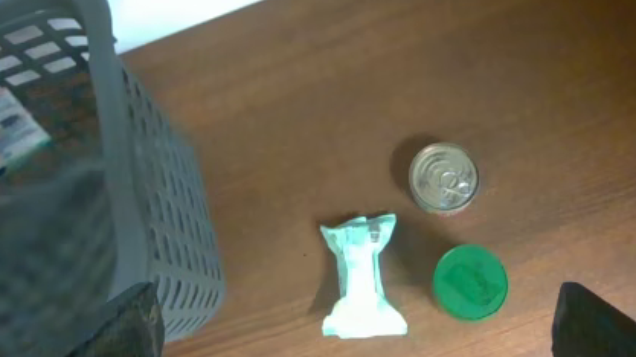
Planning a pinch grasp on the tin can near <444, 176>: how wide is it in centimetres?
7.3 cm
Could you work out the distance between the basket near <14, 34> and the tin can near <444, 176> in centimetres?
41.6 cm
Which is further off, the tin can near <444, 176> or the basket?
the tin can
